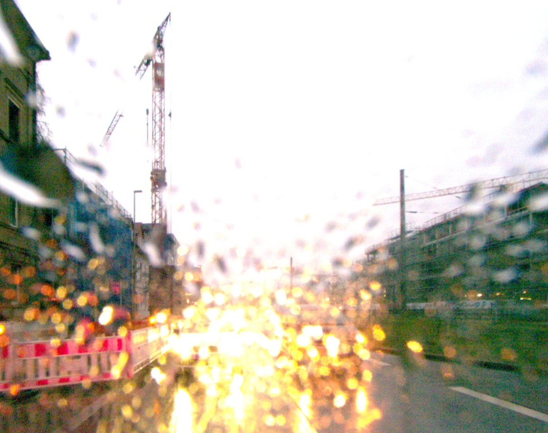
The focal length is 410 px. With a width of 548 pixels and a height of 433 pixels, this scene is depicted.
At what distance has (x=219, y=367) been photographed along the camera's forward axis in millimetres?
8990

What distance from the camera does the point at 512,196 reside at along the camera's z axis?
73442mm

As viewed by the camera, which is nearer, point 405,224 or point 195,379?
point 195,379

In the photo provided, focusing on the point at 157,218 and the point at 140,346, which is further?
the point at 157,218

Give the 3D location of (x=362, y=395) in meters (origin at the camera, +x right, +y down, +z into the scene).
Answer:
(1.61, 3.29, 7.26)

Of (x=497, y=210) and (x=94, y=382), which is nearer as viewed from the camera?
(x=94, y=382)

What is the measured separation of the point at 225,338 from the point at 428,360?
225 inches

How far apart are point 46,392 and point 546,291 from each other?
74247 mm

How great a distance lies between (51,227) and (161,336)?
45.1 feet

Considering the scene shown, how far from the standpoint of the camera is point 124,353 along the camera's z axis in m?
7.78

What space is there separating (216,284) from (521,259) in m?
71.8

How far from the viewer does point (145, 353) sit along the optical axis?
9.59 metres

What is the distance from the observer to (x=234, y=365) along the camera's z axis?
9.34 meters

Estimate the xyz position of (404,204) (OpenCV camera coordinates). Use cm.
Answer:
(738, -42, 2609)

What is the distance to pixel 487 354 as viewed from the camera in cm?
1282

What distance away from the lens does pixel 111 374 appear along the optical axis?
7.50 m

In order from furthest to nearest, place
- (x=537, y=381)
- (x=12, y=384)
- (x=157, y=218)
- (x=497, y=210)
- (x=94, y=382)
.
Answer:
(x=497, y=210) → (x=157, y=218) → (x=537, y=381) → (x=94, y=382) → (x=12, y=384)

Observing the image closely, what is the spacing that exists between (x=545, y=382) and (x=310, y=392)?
4.72m

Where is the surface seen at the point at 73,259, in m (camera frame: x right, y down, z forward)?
(-10.37, 2.11, 19.75)

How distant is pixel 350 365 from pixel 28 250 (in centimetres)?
1649

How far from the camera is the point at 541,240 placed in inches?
2655

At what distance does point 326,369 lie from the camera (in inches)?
382

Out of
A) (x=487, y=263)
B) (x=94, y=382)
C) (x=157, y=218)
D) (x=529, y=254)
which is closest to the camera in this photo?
(x=94, y=382)
